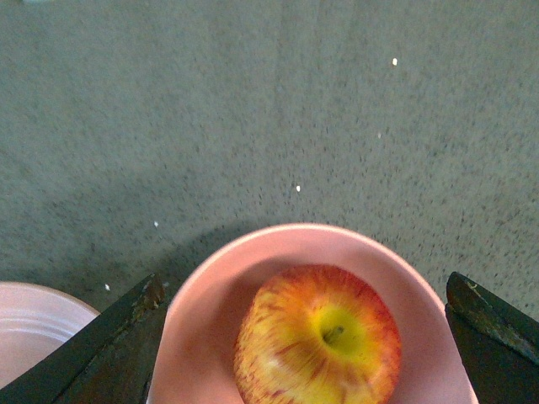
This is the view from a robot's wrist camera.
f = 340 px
How far do I shift left or right to line up with the apple located at (318, 340), in m? Number only. Count right as positive. 0.011
How far do I shift left or right to line up with the bowl located at (40, 316), in m? Number only. Count right as positive. -0.130
how far forward along the approach axis is the apple located at (318, 340) relative to the finger tips
I need it in m. Number only. 0.012
